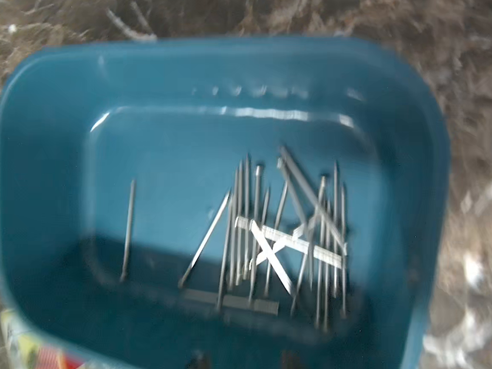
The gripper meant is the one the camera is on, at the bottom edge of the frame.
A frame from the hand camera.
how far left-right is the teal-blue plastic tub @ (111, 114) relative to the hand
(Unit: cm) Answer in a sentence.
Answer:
The TCP must translate sideways to align with the teal-blue plastic tub, by 10.4 centimetres to the left.
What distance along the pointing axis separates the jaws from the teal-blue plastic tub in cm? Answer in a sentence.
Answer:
The along-axis distance from the fingertips to the teal-blue plastic tub works out to 16.4 centimetres.
